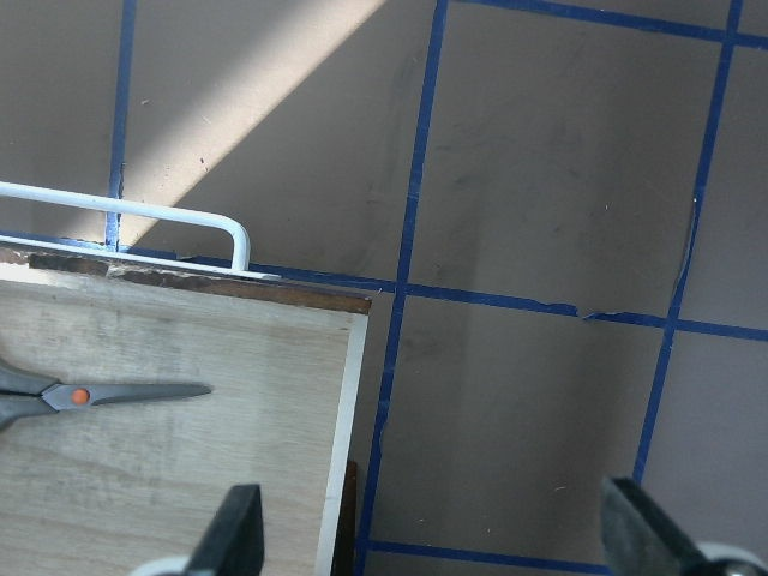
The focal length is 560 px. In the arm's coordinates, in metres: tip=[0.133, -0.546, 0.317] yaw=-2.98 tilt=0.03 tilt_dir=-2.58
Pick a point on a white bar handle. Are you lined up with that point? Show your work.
White bar handle: at (17, 191)
Spot straight below the gripper: (392, 325)
Offset right in the picture ≈ -0.217 m
Offset up in the picture ≈ 0.104 m
Picture right, in the arm's axes = (cos(yaw), sin(yaw)) = (cos(-2.98), sin(-2.98)) = (-0.987, -0.161)
Picture up, in the arm's axes = (-sin(yaw), cos(yaw)) = (0.161, -0.987)
Move = offset right × picture right + offset up × picture up = -0.217 × (-0.987, -0.161) + 0.104 × (0.161, -0.987) = (0.231, -0.068) m
New position = tip + move = (0.133, -0.546) + (0.231, -0.068) = (0.364, -0.614) m
Length of the move = √(0.231² + (-0.068)²) = 0.241 m
Lined up (within 0.02 m)? 0.241 ≥ 0.02, so no
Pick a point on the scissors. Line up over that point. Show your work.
Scissors: at (28, 393)
Spot straight below the gripper: (392, 325)
Offset right in the picture ≈ -0.231 m
Offset up in the picture ≈ -0.018 m
Picture right, in the arm's axes = (cos(yaw), sin(yaw)) = (cos(-2.98), sin(-2.98)) = (-0.987, -0.161)
Picture up, in the arm's axes = (-sin(yaw), cos(yaw)) = (0.161, -0.987)
Move = offset right × picture right + offset up × picture up = -0.231 × (-0.987, -0.161) + (-0.018) × (0.161, -0.987) = (0.225, 0.055) m
New position = tip + move = (0.133, -0.546) + (0.225, 0.055) = (0.358, -0.491) m
Length of the move = √(0.225² + 0.055²) = 0.232 m
Already lined up (within 0.02 m)? 0.232 ≥ 0.02, so no
